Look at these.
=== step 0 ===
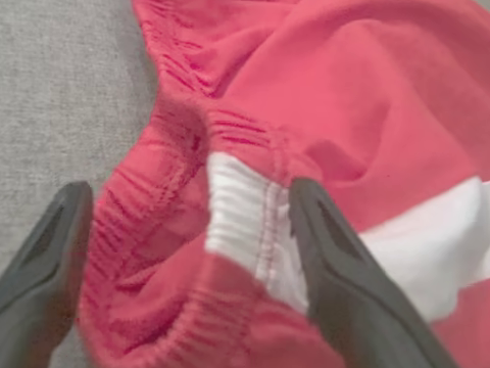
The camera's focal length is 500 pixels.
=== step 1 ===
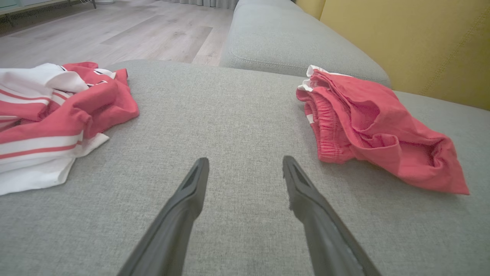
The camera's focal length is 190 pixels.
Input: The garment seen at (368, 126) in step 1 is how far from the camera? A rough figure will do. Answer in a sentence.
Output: The garment seen at (368, 126) in step 1 has a depth from the camera of 17 cm.
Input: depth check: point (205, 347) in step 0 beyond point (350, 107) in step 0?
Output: No.
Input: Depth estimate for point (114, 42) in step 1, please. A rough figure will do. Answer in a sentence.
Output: The depth at point (114, 42) in step 1 is 139 cm.
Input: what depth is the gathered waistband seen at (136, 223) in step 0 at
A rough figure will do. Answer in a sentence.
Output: From the lens, the gathered waistband seen at (136, 223) in step 0 is about 12 cm away.
